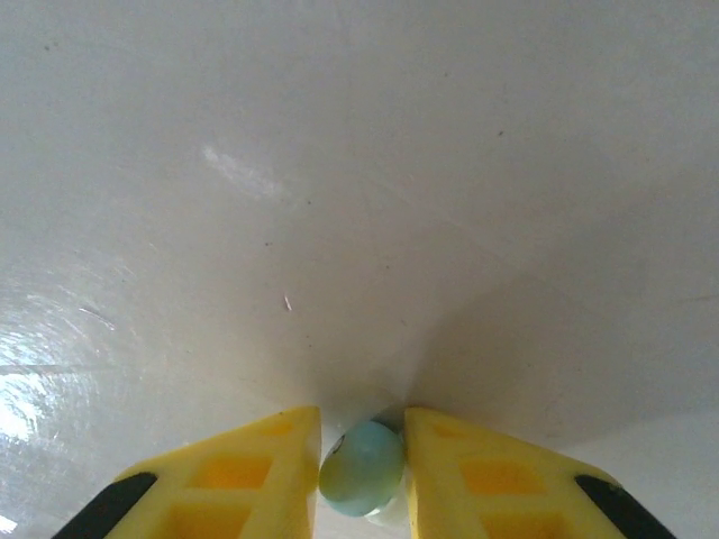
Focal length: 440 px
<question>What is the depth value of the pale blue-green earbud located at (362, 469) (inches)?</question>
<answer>3.2</answer>
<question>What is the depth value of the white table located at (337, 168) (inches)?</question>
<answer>2.5</answer>
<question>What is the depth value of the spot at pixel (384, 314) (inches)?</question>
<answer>3.0</answer>
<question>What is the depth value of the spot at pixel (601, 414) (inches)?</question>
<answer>3.1</answer>
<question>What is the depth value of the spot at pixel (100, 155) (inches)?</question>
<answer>2.8</answer>
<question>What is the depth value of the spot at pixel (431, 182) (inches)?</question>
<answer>2.5</answer>
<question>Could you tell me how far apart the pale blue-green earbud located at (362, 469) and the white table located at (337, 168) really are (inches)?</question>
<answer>2.1</answer>
